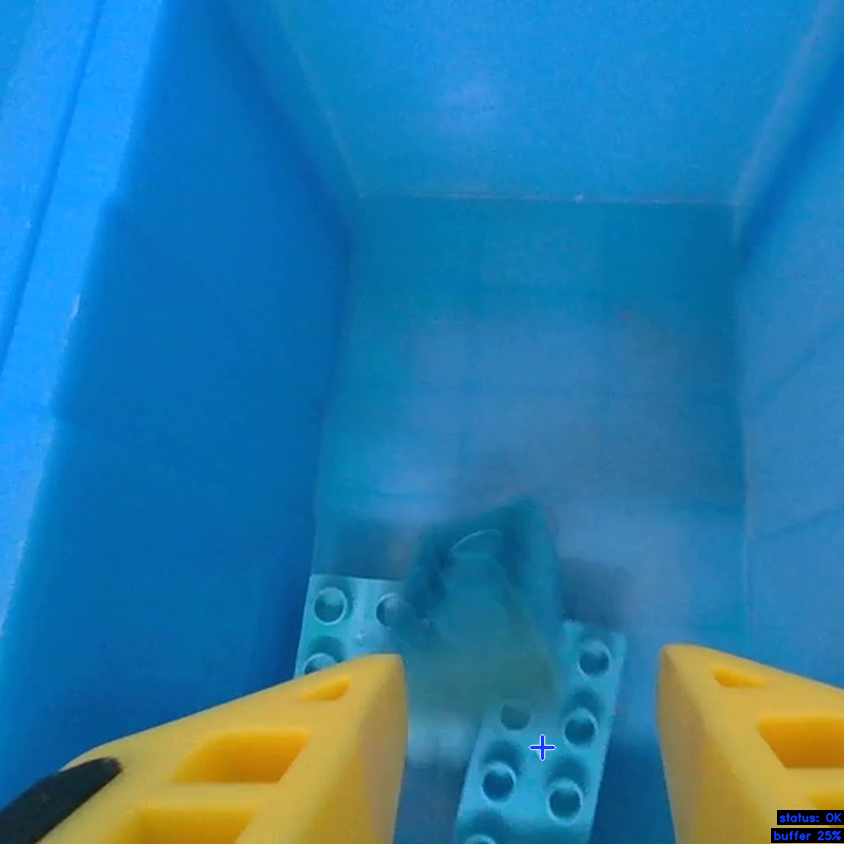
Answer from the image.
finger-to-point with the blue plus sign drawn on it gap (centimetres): 8.4
